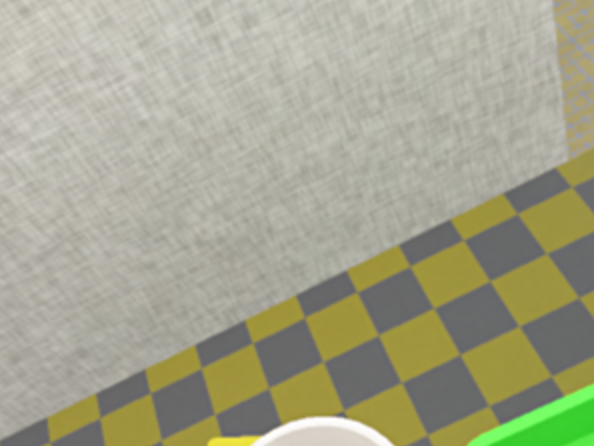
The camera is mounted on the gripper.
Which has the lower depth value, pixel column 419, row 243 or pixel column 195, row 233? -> pixel column 419, row 243
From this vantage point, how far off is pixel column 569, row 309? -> 0.398 m
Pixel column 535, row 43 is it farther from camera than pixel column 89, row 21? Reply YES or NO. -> YES
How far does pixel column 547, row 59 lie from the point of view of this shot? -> 0.858 m
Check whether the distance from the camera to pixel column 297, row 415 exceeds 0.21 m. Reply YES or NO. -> YES
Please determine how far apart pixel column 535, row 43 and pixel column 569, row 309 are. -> 0.506 m
